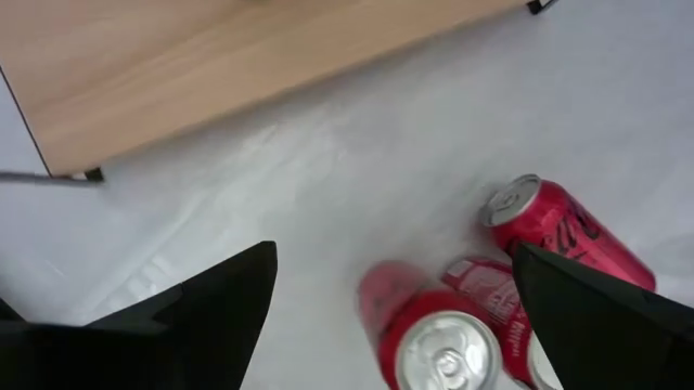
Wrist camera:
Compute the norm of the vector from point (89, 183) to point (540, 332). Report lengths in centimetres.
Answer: Roughly 30.6 centimetres in a straight line.
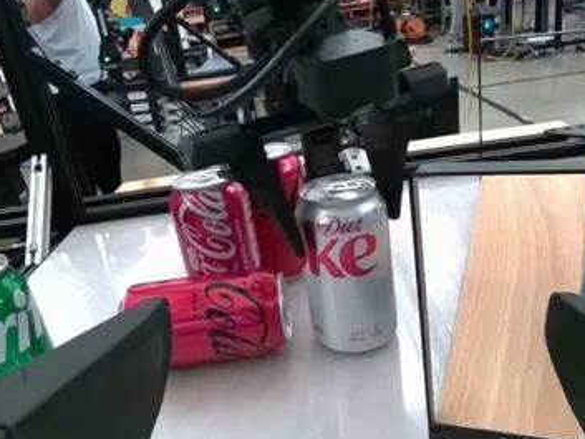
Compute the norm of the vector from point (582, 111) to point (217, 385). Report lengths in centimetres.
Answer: Roughly 323.3 centimetres in a straight line.
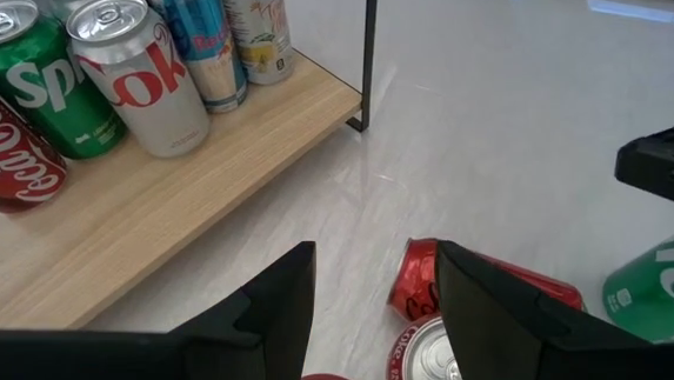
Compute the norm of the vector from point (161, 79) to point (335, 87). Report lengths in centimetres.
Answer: Roughly 16.7 centimetres in a straight line.
